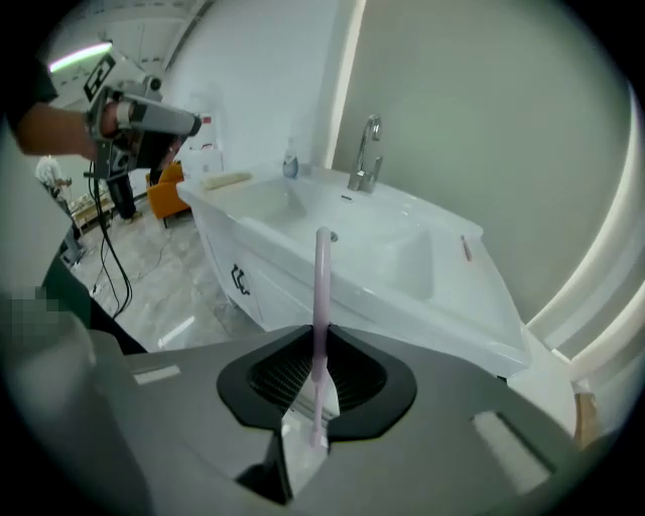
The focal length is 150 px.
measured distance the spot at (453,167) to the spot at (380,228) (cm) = 42
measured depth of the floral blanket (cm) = no floral blanket in view
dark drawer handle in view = yes
